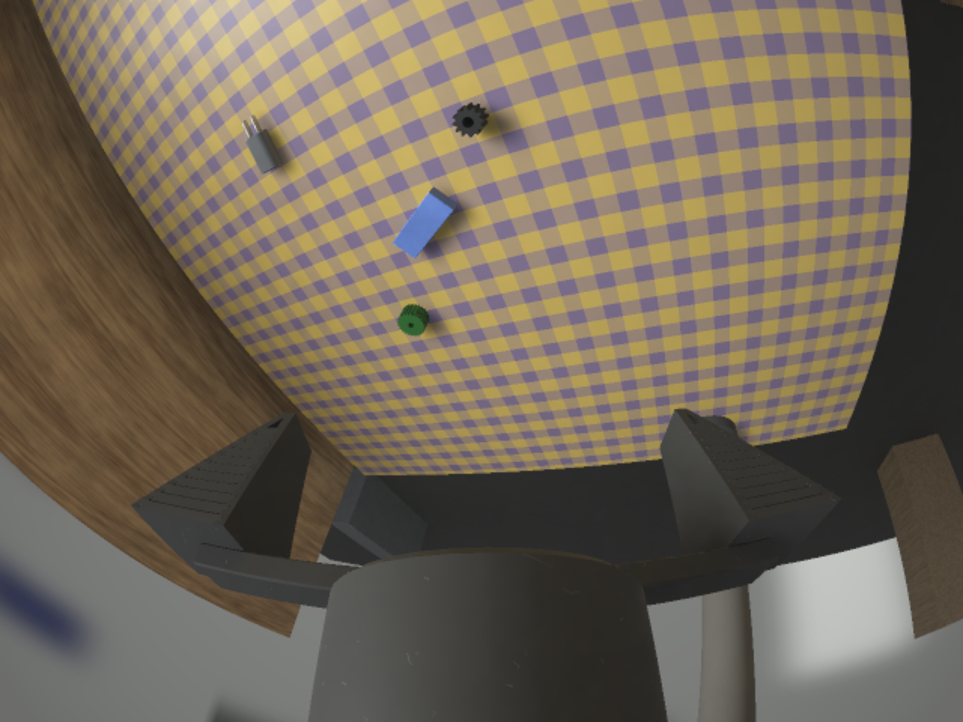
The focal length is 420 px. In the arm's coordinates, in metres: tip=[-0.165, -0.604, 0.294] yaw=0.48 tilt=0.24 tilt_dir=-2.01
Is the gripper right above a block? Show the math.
Block: pixel (425, 221)
Going straight down, the gripper lands at: (546, 144)
Error right in the image ≈ -0.104 m
Error up in the image ≈ -0.073 m
Image right, in the arm's axes = (cos(yaw), sin(yaw)) = (cos(0.48), sin(0.48)) = (0.887, 0.462)
Image up, in the arm's axes = (-sin(yaw), cos(yaw)) = (-0.462, 0.887)
Move = error right × image right + error up × image up = -0.104 × (0.887, 0.462) + (-0.073) × (-0.462, 0.887) = (-0.059, -0.113) m
Target = tip + move = (-0.165, -0.604) + (-0.059, -0.113) = (-0.224, -0.717) m
Length of the move = √((-0.059)² + (-0.113)²) = 0.127 m
Lined up (within 0.02 m)? 0.127 ≥ 0.02, so no
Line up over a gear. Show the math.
Gear: pixel (467, 122)
Going straight down, the gripper lands at: (546, 144)
Error right in the image ≈ -0.063 m
Error up in the image ≈ 0.018 m
Image right, in the arm's axes = (cos(yaw), sin(yaw)) = (cos(0.48), sin(0.48)) = (0.887, 0.462)
Image up, in the arm's axes = (-sin(yaw), cos(yaw)) = (-0.462, 0.887)
Move = error right × image right + error up × image up = -0.063 × (0.887, 0.462) + 0.018 × (-0.462, 0.887) = (-0.064, -0.013) m
Target = tip + move = (-0.165, -0.604) + (-0.064, -0.013) = (-0.229, -0.617) m
Length of the move = √((-0.064)² + (-0.013)²) = 0.065 m
Lined up before the move (within 0.02 m)? 0.065 ≥ 0.02, so no
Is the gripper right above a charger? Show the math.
Charger: pixel (262, 146)
Going straight down, the gripper lands at: (546, 144)
Error right in the image ≈ -0.262 m
Error up in the image ≈ 0.011 m
Image right, in the arm's axes = (cos(yaw), sin(yaw)) = (cos(0.48), sin(0.48)) = (0.887, 0.462)
Image up, in the arm's axes = (-sin(yaw), cos(yaw)) = (-0.462, 0.887)
Move = error right × image right + error up × image up = -0.262 × (0.887, 0.462) + 0.011 × (-0.462, 0.887) = (-0.237, -0.111) m
Target = tip + move = (-0.165, -0.604) + (-0.237, -0.111) = (-0.402, -0.715) m
Length of the move = √((-0.237)² + (-0.111)²) = 0.262 m
Lined up (within 0.02 m)? 0.262 ≥ 0.02, so no
